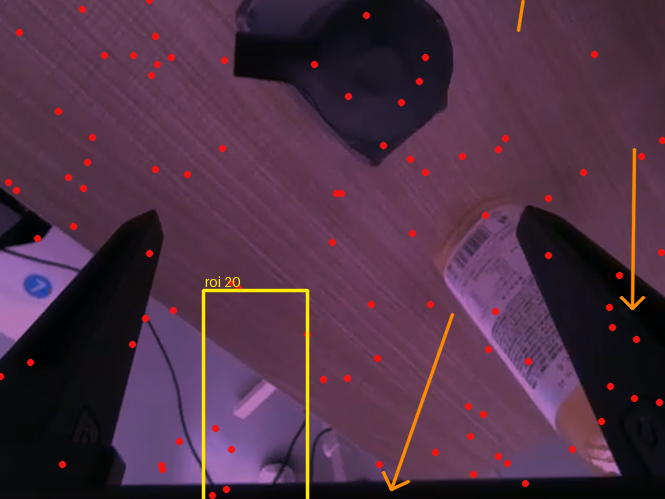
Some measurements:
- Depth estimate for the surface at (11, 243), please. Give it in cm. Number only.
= 80.8
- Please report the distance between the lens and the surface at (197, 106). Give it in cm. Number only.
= 21.6
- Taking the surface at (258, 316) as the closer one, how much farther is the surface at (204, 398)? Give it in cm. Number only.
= 104.0
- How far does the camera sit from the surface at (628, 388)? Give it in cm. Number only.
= 8.7
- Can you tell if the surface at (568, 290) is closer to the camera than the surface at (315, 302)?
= Yes.
